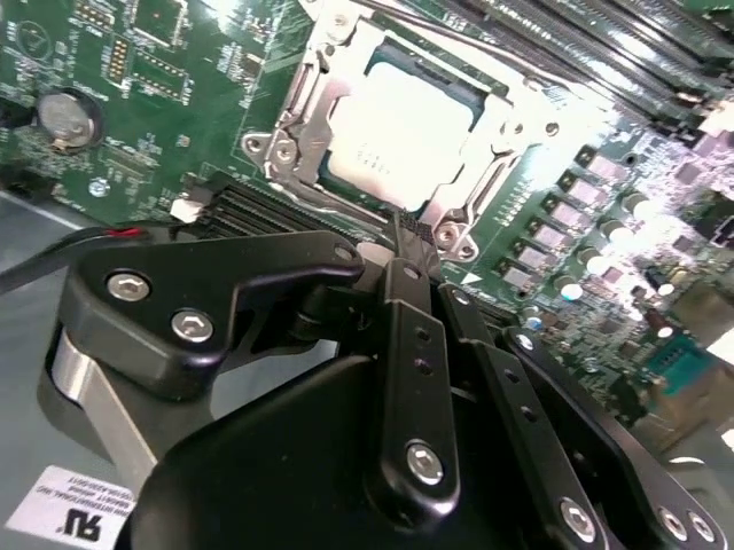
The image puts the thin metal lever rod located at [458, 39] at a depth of 149 mm.
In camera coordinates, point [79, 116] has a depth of 167 mm.
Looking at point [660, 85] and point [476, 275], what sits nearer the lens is point [660, 85].
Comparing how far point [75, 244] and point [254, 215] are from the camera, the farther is point [254, 215].
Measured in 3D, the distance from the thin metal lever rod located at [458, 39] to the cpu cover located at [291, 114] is 61 mm.
